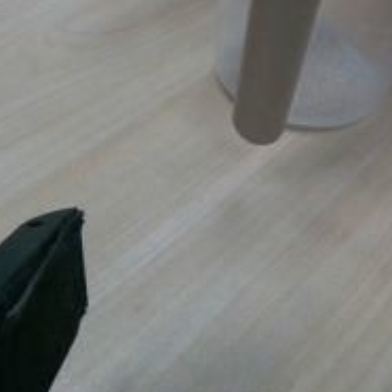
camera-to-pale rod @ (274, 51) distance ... 12.6 cm
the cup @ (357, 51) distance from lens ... 15.9 cm
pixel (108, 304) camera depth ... 14.0 cm
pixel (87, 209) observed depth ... 16.1 cm
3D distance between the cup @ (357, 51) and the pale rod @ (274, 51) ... 4.9 cm
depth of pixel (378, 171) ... 17.8 cm
